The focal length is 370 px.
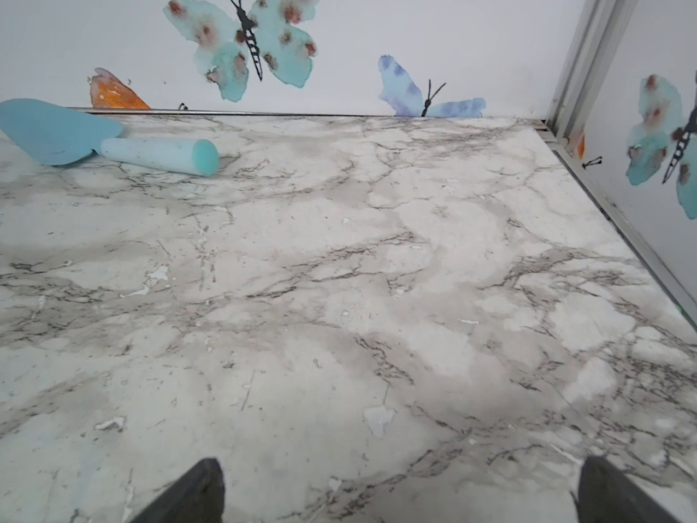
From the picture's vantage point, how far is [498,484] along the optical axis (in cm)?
16.1

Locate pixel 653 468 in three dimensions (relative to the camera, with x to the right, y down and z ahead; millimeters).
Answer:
(150, 95, 161)

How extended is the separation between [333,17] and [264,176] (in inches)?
6.99

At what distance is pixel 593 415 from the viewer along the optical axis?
0.590ft

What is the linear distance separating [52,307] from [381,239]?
0.664 ft

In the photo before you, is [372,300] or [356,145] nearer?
[372,300]

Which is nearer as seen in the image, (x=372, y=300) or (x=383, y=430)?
(x=383, y=430)

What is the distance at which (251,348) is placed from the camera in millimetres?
212

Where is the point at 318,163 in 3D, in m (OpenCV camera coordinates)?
(-0.025, -0.085, 0.350)

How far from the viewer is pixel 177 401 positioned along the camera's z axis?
0.192 m

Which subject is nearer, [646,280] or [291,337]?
[291,337]

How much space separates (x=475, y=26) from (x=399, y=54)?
84mm

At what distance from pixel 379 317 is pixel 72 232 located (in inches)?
8.63

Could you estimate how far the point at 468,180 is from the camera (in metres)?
0.337

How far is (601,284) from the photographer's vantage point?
0.244m

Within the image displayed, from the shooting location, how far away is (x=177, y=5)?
378mm

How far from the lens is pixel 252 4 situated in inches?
14.79
